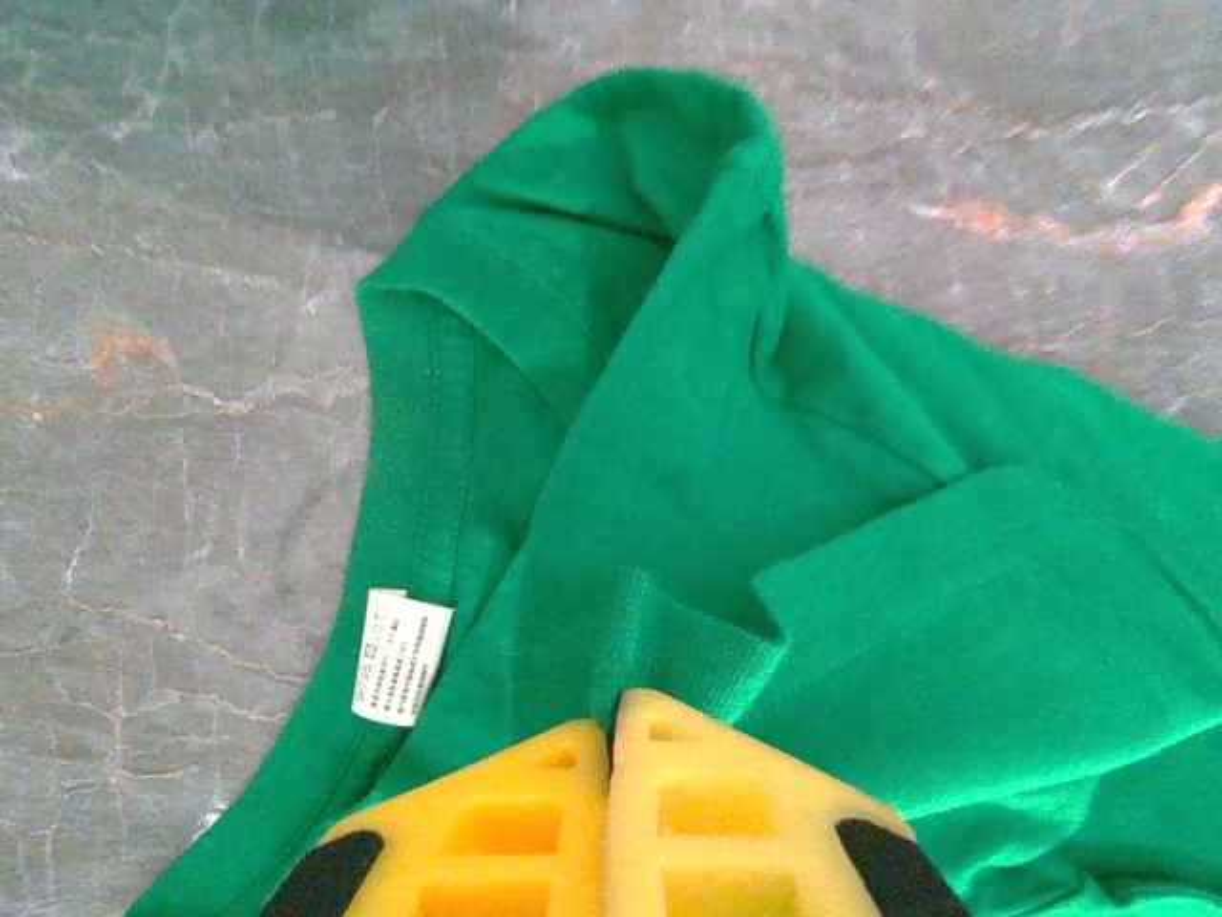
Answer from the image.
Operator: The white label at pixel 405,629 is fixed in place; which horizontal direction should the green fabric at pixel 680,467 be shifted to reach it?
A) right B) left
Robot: B
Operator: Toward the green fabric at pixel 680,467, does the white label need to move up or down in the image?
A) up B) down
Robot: A
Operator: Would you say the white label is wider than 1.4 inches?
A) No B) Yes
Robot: A
